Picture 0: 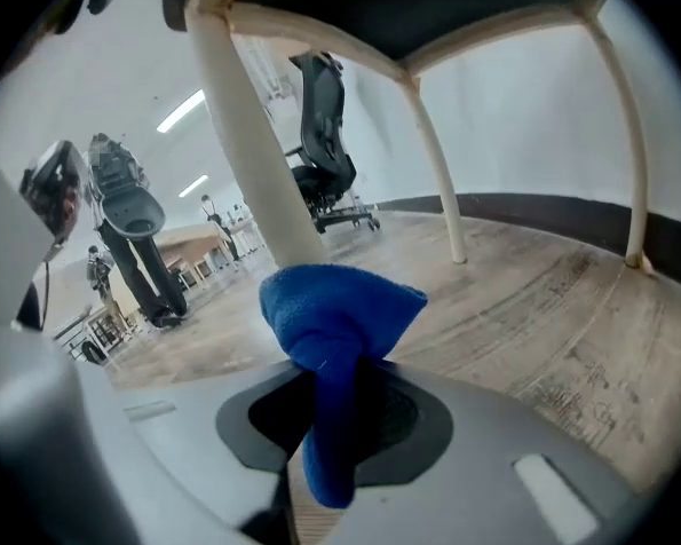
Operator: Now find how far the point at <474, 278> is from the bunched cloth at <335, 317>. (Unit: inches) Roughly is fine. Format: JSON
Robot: {"value_in": 11}
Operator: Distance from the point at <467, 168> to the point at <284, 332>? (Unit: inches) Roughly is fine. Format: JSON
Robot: {"value_in": 26}
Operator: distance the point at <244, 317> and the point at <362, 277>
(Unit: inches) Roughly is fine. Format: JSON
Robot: {"value_in": 22}
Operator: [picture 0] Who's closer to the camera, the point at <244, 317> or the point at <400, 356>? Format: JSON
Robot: {"value": "point at <400, 356>"}
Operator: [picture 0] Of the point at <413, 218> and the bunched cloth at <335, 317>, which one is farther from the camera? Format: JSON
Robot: {"value": "point at <413, 218>"}
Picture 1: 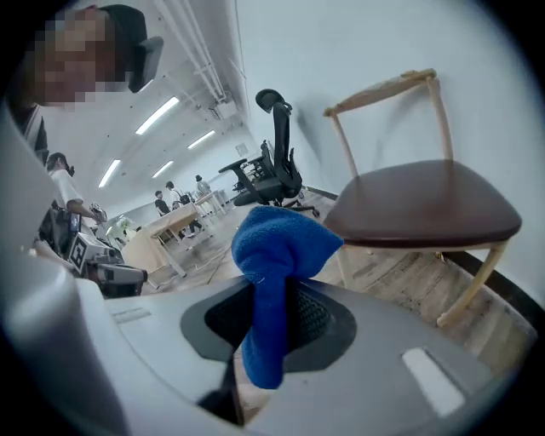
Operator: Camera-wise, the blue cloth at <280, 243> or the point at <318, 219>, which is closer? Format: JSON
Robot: {"value": "blue cloth at <280, 243>"}
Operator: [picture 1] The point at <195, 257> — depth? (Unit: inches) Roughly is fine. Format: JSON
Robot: {"value_in": 71}
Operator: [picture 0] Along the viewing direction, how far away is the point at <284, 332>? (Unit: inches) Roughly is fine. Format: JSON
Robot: {"value_in": 4}
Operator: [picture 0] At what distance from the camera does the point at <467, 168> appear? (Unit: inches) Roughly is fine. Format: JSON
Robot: {"value_in": 17}
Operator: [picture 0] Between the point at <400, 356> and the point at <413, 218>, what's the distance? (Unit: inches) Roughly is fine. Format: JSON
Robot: {"value_in": 32}
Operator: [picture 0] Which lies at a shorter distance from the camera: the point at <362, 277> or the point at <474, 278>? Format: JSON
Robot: {"value": "point at <362, 277>"}
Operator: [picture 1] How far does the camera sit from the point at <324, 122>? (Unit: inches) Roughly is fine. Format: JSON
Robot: {"value_in": 30}
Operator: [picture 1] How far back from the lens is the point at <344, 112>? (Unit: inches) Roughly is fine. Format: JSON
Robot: {"value_in": 21}
